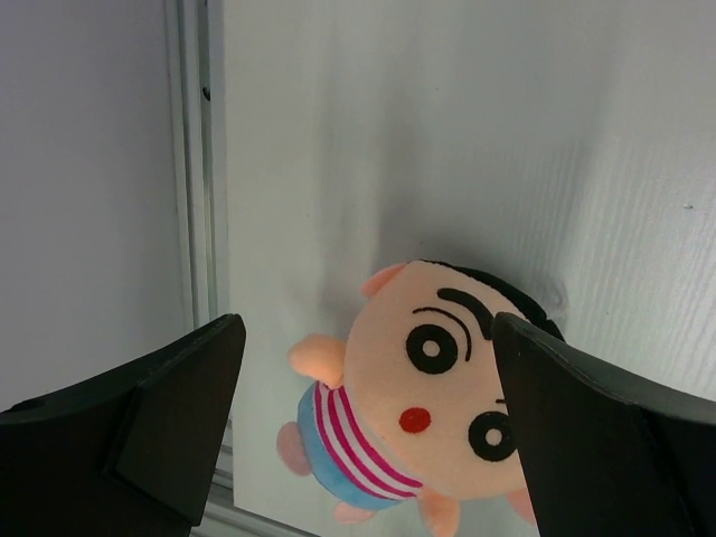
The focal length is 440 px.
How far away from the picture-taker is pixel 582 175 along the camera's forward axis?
0.745 feet

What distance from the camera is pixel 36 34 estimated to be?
0.24m

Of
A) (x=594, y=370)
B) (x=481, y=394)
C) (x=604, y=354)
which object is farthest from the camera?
(x=604, y=354)

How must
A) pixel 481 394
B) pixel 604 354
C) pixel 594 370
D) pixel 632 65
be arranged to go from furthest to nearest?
pixel 604 354, pixel 632 65, pixel 481 394, pixel 594 370

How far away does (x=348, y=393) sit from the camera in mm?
218

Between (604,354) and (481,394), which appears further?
(604,354)

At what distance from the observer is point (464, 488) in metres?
0.19

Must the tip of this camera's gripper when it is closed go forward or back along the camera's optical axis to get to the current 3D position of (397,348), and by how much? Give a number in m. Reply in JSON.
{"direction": "forward", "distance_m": 0.045}

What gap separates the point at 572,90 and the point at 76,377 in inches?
13.86

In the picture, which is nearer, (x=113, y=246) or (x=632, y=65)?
(x=632, y=65)

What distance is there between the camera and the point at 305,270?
0.964 ft

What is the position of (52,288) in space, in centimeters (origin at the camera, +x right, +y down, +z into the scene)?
(-19.4, 1.2, 26.9)

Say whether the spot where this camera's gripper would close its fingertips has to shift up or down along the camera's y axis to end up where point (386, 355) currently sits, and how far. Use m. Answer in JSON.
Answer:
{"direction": "down", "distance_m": 0.019}

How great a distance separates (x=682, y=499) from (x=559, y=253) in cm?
19.5

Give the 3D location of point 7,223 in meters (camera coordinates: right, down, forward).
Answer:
(-0.197, -0.025, 0.239)

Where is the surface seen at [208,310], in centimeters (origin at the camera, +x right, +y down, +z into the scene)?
(-12.6, 3.4, 35.5)

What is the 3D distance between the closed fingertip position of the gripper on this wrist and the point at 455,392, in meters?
0.06

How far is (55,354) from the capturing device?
280mm

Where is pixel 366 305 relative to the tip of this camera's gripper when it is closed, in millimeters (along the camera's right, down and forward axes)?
(0, -1, 68)

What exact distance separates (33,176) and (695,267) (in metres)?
0.36

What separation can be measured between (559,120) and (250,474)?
34.9cm

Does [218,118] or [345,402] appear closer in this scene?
[345,402]

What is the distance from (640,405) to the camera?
2.81 inches

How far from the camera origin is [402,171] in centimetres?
25.5

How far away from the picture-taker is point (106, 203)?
295mm

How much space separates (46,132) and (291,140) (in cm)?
14.0

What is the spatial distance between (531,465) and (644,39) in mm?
203
